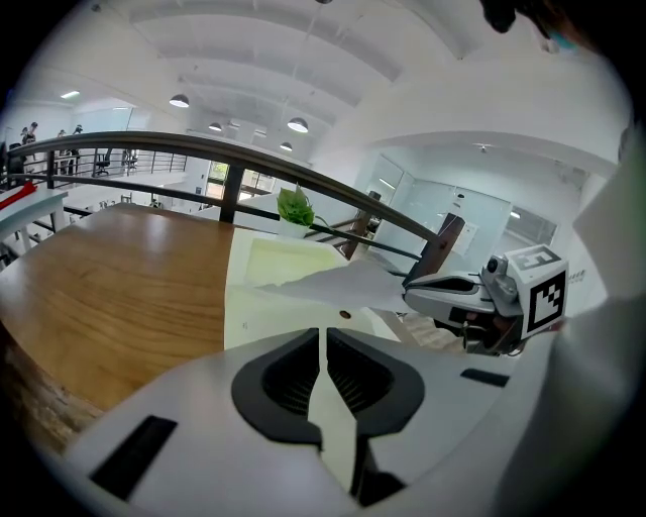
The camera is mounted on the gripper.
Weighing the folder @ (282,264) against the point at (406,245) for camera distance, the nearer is the folder @ (282,264).
